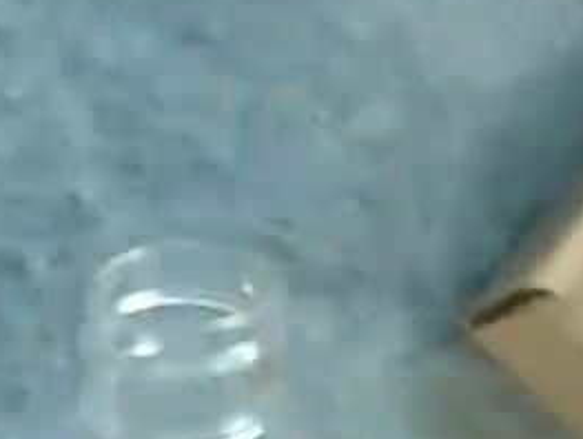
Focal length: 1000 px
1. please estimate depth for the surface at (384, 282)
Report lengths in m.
0.225 metres
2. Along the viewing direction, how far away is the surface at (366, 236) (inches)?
8.9 inches
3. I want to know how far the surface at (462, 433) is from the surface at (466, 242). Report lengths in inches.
1.7 inches
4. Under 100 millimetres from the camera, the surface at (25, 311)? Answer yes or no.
no
